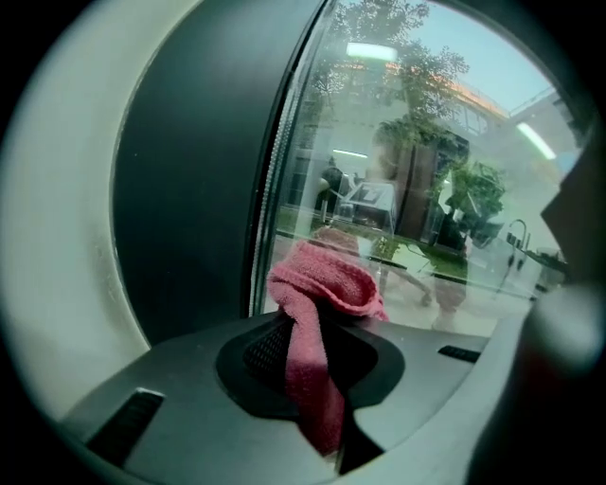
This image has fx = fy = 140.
What's the camera depth reading for point (326,262)? Answer in a sentence.
Point (326,262) sits 0.102 metres from the camera.
Any pink cloth in view? Return a boolean.
True
